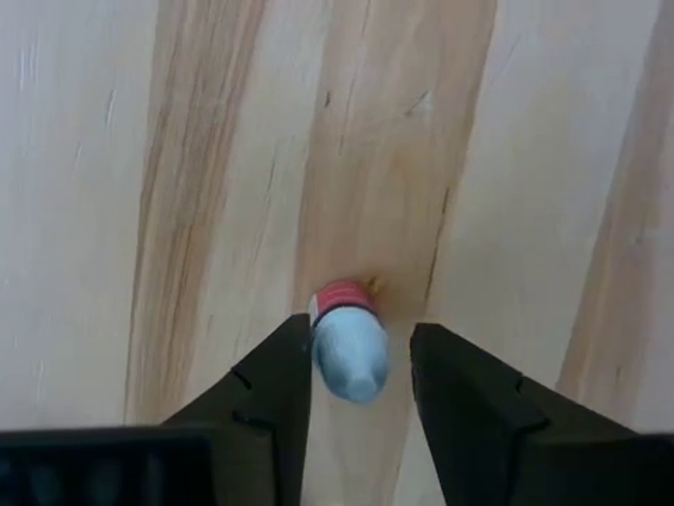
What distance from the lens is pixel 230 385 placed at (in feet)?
0.23

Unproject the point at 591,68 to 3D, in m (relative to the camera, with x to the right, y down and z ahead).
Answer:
(0.069, -0.050, 0.125)

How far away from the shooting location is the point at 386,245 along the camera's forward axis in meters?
0.13

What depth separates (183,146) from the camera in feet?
0.40

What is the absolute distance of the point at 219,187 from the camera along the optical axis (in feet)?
0.41

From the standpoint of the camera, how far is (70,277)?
0.415 ft

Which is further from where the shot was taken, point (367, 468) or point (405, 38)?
point (367, 468)

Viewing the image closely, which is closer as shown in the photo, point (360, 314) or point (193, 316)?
point (360, 314)

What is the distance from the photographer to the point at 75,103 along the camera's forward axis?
118 mm

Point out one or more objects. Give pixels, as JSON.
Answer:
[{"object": "red band", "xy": [343, 294]}]

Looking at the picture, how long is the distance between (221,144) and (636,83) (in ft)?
0.38

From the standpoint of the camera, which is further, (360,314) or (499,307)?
(499,307)

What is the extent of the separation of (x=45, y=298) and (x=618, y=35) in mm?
175

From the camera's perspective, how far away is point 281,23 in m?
0.12

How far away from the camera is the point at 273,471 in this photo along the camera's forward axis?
0.201 ft

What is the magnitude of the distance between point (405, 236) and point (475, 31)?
2.26 inches

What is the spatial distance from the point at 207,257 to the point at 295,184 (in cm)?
3.3

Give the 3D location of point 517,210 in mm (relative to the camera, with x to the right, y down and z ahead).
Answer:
(52, -12, 131)
